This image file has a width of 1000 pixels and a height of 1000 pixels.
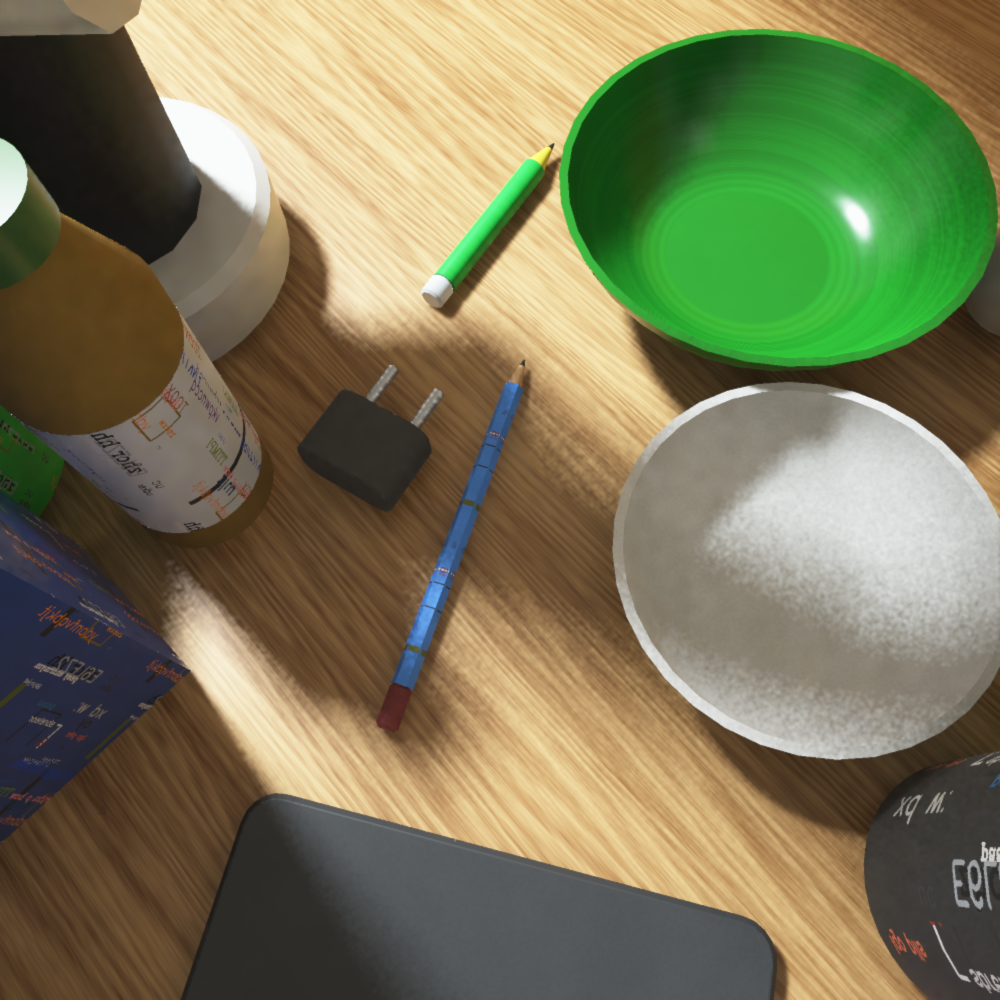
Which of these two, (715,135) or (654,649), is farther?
(715,135)

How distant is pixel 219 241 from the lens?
0.953 ft

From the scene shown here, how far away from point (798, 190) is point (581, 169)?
0.09 meters

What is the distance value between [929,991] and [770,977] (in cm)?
4.0

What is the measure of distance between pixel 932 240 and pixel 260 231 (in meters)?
0.24

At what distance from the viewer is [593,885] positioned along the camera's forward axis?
0.23 metres

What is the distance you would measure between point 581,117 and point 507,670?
0.19 meters

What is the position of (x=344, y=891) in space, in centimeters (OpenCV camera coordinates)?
(-4.4, 11.0, 23.5)

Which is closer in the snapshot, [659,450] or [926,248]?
[659,450]

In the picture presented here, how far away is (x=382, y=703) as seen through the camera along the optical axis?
0.862ft

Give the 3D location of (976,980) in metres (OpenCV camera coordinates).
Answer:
(0.105, 0.106, 0.184)

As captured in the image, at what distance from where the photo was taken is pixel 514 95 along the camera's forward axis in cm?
36.0

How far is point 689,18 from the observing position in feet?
1.23

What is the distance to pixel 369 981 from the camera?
0.23 metres

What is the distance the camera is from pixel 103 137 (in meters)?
0.24

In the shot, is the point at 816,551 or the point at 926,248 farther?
the point at 926,248

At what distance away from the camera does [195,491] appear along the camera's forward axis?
0.25 meters
